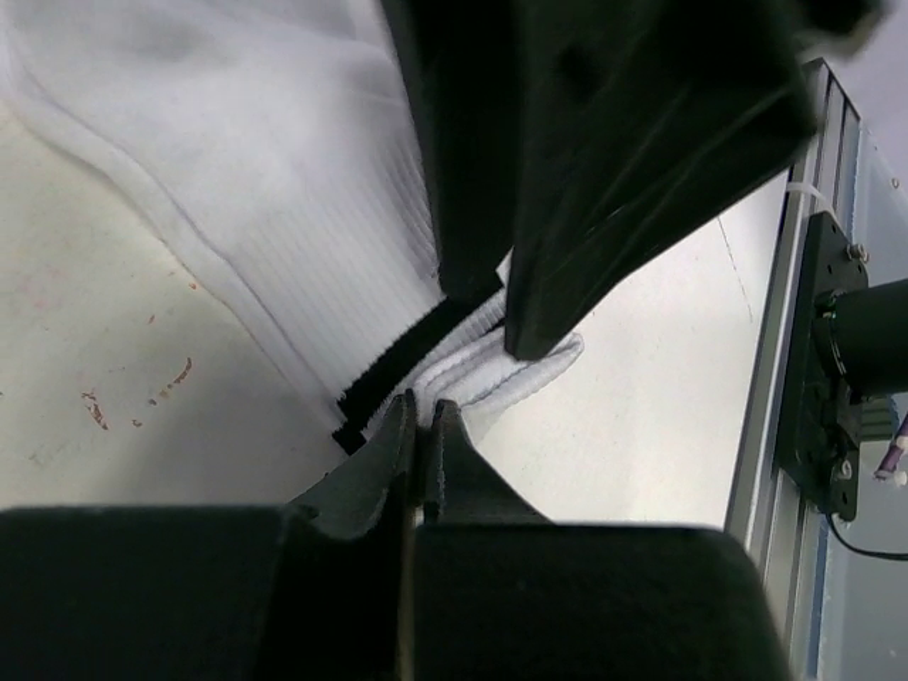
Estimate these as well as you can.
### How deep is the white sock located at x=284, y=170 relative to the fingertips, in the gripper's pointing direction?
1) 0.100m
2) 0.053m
2

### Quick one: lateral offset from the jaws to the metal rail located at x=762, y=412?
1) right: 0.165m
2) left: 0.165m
1

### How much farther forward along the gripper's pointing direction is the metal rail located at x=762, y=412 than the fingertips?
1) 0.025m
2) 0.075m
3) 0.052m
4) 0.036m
2

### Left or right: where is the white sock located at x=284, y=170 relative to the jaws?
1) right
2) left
2

